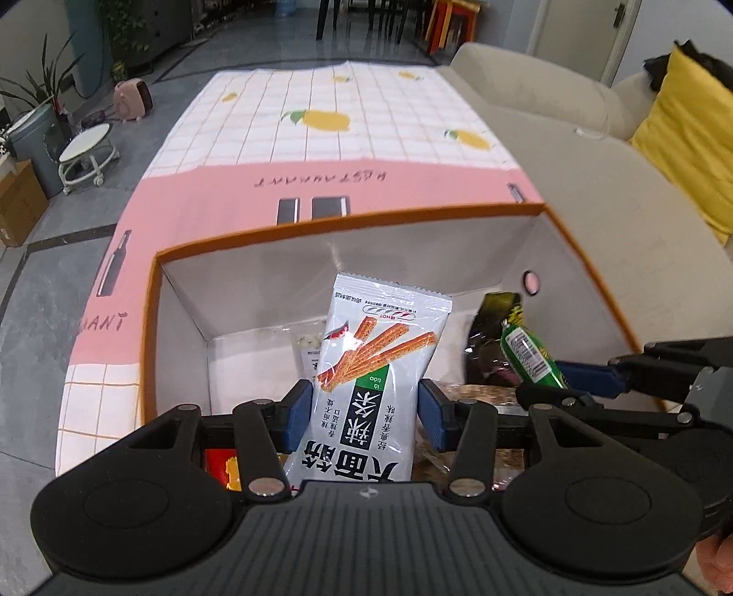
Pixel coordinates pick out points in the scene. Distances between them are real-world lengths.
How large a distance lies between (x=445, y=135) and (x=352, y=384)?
1.600ft

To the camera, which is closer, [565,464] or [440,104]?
[565,464]

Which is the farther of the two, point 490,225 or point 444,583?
point 490,225

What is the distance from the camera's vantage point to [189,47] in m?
2.17

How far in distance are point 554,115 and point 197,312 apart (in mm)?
887

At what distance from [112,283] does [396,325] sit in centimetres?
32.0

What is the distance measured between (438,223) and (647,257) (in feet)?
1.40

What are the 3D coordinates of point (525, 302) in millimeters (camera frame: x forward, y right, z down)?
(290, 143, -3)

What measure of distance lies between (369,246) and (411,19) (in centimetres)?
384.8

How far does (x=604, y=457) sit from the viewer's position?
2.32 inches

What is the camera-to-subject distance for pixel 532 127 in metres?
0.59

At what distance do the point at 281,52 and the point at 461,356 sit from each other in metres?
2.63

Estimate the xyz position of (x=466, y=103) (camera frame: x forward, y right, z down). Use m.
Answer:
(0.599, 0.203, -0.420)

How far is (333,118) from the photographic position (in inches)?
19.67

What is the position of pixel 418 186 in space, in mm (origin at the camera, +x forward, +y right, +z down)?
(408, 63, -150)

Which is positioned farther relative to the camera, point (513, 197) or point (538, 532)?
point (513, 197)

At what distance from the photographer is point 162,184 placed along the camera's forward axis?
1.262ft

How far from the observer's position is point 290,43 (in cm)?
213.2

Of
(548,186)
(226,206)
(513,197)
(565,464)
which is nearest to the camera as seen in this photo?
(565,464)

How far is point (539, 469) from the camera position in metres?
0.06

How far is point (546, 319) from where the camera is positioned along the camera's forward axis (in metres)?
0.27

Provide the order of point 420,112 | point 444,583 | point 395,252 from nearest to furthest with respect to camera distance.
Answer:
point 444,583
point 395,252
point 420,112

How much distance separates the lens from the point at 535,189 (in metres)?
0.44
